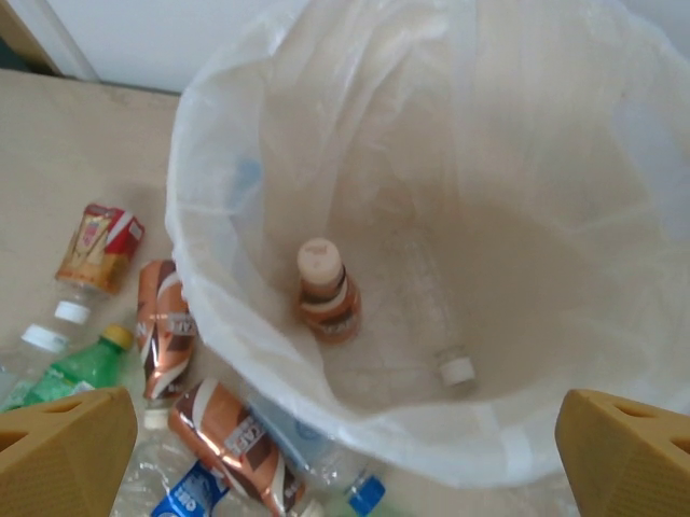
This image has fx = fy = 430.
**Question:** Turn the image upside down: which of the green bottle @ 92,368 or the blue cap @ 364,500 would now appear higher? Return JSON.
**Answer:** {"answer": "the blue cap"}

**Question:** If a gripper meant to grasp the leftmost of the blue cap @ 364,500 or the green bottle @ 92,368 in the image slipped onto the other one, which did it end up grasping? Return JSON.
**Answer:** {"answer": "the blue cap"}

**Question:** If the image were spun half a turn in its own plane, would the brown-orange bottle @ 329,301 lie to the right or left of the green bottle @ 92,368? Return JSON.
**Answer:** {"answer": "left"}

